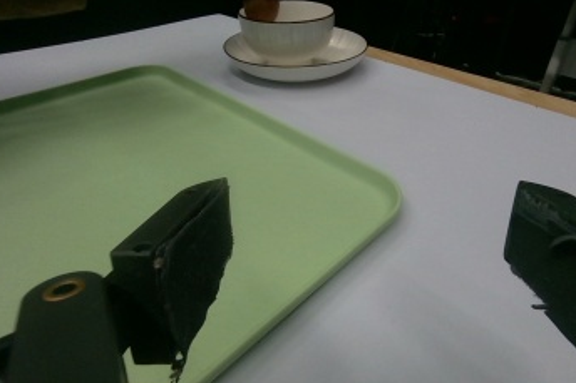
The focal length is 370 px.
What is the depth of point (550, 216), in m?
0.08
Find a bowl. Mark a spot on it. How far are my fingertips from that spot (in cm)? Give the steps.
Where the fingertips would meet: pixel (361, 205), depth ≈ 11.2 cm
Bowl: pixel (287, 39), depth ≈ 39.8 cm
Forward = object depth - fingertip depth = 39.8 - 11.2 = 28.6 cm
Right of the fingertips ≈ -5.9 cm
Down from the fingertips ≈ -16.5 cm
Straight-line distance = sqrt(forward^2 + right^2 + down^2) = sqrt(28.6^2 + (-5.9)^2 + (-16.5)^2) = 33.5 cm
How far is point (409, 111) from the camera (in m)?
0.38
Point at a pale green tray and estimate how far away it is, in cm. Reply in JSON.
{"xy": [94, 146], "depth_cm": 31.5}
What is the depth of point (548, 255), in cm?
8.1
